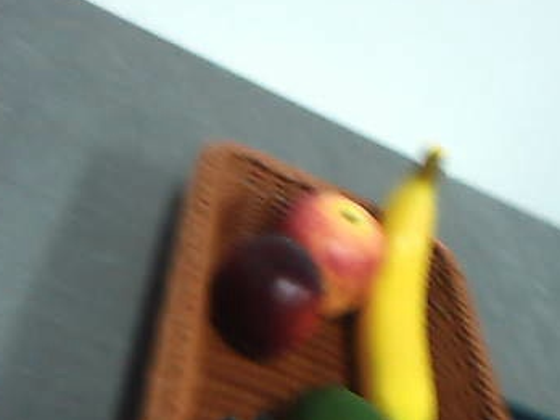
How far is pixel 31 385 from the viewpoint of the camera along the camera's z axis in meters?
0.33

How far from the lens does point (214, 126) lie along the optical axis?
62.6 centimetres

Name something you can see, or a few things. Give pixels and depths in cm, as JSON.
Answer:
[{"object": "banana", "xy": [403, 308], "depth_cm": 43.4}, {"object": "dark maroon fruit", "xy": [264, 293], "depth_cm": 37.3}]

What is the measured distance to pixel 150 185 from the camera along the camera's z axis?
50.4 centimetres

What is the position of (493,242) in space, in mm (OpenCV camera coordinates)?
(208, 32, 725)

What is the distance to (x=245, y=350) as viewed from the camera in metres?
0.39

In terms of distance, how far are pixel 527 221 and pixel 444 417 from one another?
460 millimetres

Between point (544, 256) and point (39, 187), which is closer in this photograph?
point (39, 187)

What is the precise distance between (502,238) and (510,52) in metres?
0.18

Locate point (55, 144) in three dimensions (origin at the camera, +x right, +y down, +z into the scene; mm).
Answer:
(-150, -44, 486)

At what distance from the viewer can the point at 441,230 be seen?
68.5 cm

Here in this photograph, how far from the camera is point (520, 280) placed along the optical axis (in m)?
0.68

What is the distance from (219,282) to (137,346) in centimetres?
5.5

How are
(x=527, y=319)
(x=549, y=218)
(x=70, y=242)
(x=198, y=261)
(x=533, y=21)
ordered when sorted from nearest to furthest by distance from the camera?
(x=198, y=261), (x=70, y=242), (x=527, y=319), (x=533, y=21), (x=549, y=218)

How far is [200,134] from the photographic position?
604 millimetres

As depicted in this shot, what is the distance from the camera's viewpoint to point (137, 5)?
693mm

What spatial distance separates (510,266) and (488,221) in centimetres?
7.3

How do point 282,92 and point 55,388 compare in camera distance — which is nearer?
point 55,388
